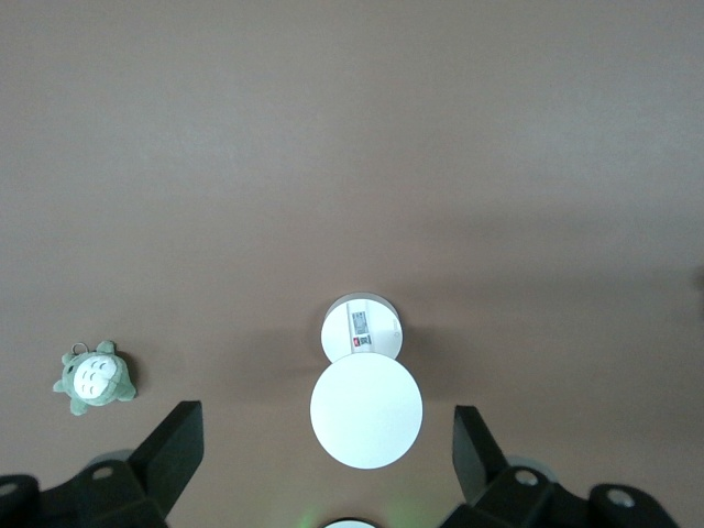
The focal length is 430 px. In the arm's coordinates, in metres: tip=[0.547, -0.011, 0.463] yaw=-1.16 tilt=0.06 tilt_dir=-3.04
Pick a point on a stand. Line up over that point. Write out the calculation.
Stand: at (363, 385)
Spot straight below the gripper: (354, 264)
Error right in the image ≈ 0.012 m
Error up in the image ≈ -0.101 m
Image right, in the arm's axes = (cos(yaw), sin(yaw)) = (cos(-1.16), sin(-1.16)) = (0.399, -0.917)
Image up, in the arm's axes = (-sin(yaw), cos(yaw)) = (0.917, 0.399)
Move = error right × image right + error up × image up = 0.012 × (0.399, -0.917) + (-0.101) × (0.917, 0.399) = (-0.088, -0.051) m
New position = tip + move = (0.547, -0.011) + (-0.088, -0.051) = (0.459, -0.062) m
Distance to move = √((-0.088)² + (-0.051)²) = 0.102 m
Lined up before moving (within 0.02 m)? 0.102 ≥ 0.02, so no
